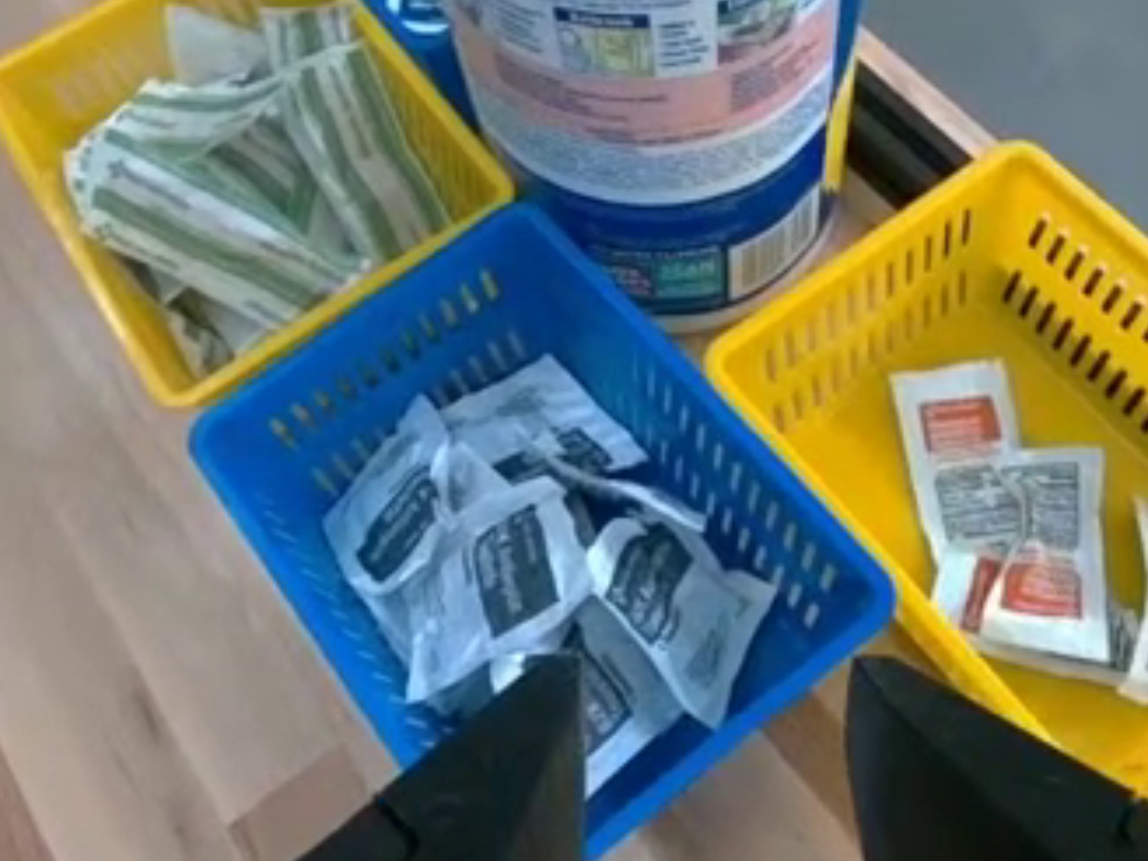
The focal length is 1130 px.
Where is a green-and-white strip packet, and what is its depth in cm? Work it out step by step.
Position in the image: (341, 117)
Edge pixels: (317, 174), (405, 131)
Span in the image = sqrt((405 - 317)**2 + (174 - 131)**2) = 98 px
Physical span ~ 3.2 cm
Distance from the camera = focal length * physical span / span in the image = 1130 * 3.2 / 98 = 36.9 cm
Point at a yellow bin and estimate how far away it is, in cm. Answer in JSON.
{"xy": [1009, 274], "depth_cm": 33.3}
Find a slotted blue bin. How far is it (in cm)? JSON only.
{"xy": [505, 306], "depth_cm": 33.0}
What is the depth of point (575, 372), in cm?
34.2
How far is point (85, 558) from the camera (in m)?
0.35
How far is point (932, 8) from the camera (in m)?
1.53
